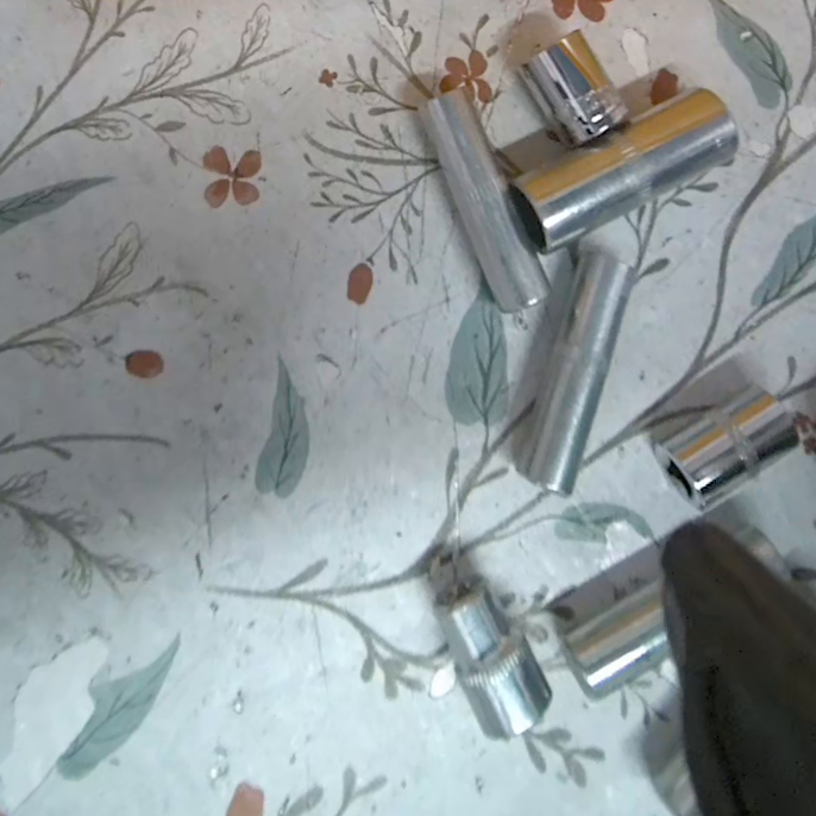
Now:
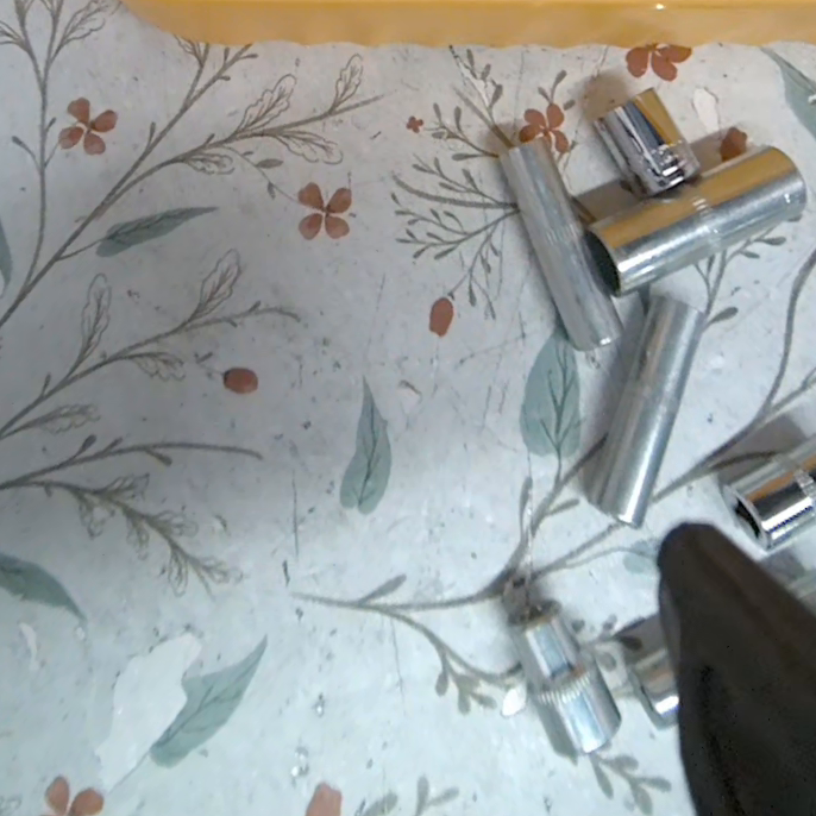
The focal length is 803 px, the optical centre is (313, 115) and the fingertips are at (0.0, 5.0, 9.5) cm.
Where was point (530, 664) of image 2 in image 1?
[458, 645]
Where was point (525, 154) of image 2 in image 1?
[445, 105]
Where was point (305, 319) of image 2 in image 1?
[213, 294]
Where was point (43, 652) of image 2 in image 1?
out of view
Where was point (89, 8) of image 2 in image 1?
out of view
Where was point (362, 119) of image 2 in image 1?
[270, 74]
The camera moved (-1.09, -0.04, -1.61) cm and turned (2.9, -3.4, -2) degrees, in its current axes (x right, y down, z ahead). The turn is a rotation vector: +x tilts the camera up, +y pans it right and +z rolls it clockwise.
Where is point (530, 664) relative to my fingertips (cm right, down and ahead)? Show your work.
Same point in image 1: (458, 645)
Lens distortion: small
With the camera's turn undone = (458, 645) rotated by (-2.9, 3.4, 2) degrees = (494, 718)
Disparity in y = 718 - 664 = 54 px
Pixels from centre = 718 - 115 = 603 px
Depth = (focal length · move down - pixels from centre · move ahead) / disparity = (803 · (-0.04) - 603 · (-1.61)) / 54 = (-32.12 - (-970.83)) / 54 = 938.71 / 54 = 17.4 cm
Right of the camera ≈ 4.8 cm
Down from the camera ≈ 11.2 cm
From the fingertips = (right, down, depth) - fingertips = (4.8, 11.2, 17.4) - (0.0, 5.0, 9.5) = (4.8, 6.2, 7.9) cm
Between the fingers? no
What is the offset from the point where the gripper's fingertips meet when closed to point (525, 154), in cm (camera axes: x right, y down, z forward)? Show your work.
Same point in image 1: (445, 105)
Lens distortion: small
With the camera's turn undone = (445, 105) rotated by (-2.9, 3.4, 2) degrees = (494, 151)
Disparity in x = 494 - 525 = -31 px
Pixels from centre = 494 - 313 = 181 px
Depth = (focal length · move right - pixels from centre · move ahead) / disparity = (803 · (-1.09) - 181 · (-1.61)) / (-31) = (-875.27 - (-291.41)) / (-31) = -583.86 / (-31) = 18.8 cm
Right of the camera = (x - centre x) · depth / focal length = (525 - 313) · 18.8 / 803 = 5.0 cm
Down from the camera = (y - centre y) · depth / focal length = (154 - 115) · 18.8 / 803 = 0.9 cm
From the fingertips = (right, down, depth) - fingertips = (5.0, 0.9, 18.8) - (0.0, 5.0, 9.5) = (5.0, -4.1, 9.3) cm
Between the fingers? no
